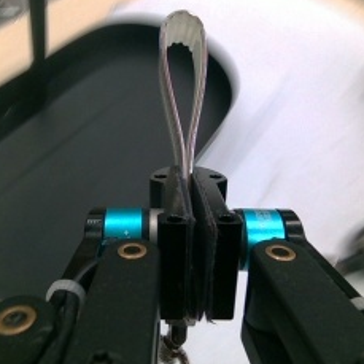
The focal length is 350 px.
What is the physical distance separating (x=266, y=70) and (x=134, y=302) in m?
0.381

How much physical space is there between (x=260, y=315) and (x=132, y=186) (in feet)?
0.674

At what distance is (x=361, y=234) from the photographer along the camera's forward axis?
0.938ft

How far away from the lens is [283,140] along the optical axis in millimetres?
341

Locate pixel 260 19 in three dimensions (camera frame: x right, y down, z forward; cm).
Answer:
(9.9, -20.8, 45.1)

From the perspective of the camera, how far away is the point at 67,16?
1.301 feet

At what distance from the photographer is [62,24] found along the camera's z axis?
386mm

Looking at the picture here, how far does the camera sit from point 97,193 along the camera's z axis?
0.850ft

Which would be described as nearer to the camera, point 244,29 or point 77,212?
point 77,212

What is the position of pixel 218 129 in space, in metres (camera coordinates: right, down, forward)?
(0.032, -0.047, 0.313)

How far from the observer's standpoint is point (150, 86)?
33.6 cm

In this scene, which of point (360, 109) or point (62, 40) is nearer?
point (62, 40)

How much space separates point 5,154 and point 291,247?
242mm

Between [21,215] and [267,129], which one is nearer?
[21,215]

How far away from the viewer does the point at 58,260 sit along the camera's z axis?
22.5 centimetres

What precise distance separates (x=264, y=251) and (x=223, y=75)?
0.304m

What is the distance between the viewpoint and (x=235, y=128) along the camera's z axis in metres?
0.334

